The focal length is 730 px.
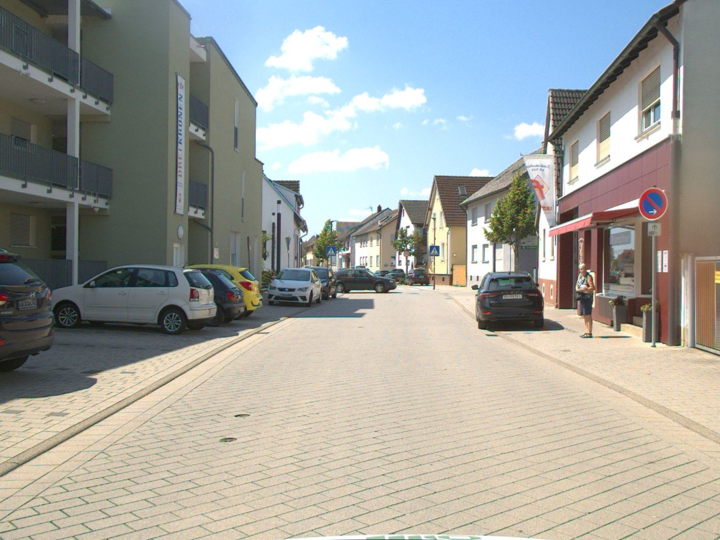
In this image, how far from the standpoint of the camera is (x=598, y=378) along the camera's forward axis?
10.4 m

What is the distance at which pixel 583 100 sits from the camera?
21456 millimetres

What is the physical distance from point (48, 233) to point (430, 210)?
4972 centimetres

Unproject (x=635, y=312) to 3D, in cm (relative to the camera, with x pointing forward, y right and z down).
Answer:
(1753, 673, 100)

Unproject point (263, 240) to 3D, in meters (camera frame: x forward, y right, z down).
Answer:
(43.00, -5.67, -1.66)

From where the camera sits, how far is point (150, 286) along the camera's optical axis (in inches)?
646

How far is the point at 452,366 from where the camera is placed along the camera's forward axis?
11.3 m

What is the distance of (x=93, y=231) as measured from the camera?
82.8 ft

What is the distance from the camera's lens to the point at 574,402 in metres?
8.42

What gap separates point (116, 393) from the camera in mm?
8803

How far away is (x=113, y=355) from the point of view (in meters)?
12.2

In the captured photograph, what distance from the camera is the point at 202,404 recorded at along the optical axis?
26.4 ft

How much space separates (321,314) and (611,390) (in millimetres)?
15821

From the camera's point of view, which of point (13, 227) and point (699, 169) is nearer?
point (699, 169)

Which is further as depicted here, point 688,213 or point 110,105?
point 110,105

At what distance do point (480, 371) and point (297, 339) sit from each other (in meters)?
6.11

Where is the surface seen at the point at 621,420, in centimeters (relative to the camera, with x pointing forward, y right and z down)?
(741, 269, 147)

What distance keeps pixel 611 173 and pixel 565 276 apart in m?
8.87

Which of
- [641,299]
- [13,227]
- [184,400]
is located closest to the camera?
[184,400]

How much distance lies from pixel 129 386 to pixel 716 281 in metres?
10.0

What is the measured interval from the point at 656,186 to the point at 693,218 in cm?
116

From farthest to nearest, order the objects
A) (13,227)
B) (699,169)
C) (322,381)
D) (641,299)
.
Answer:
(13,227)
(641,299)
(699,169)
(322,381)
